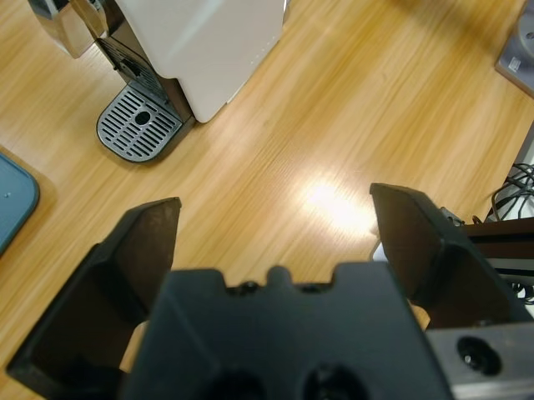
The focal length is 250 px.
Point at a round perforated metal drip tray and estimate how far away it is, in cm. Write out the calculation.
Position in the image: (136, 128)
Edges: (108, 107), (162, 148)
Span in the image = √((162 − 108)² + (148 − 107)²) = 68 px
Physical span ≈ 8.3 cm
Depth = focal length × physical span ÷ span in the image = 250 × 8.3 ÷ 68 = 30.5 cm
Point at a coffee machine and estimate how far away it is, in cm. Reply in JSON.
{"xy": [184, 56], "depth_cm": 21.3}
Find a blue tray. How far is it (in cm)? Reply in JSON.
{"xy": [19, 189], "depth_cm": 29.5}
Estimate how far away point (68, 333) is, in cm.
6.0
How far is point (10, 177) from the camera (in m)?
0.30
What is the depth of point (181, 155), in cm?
32.1
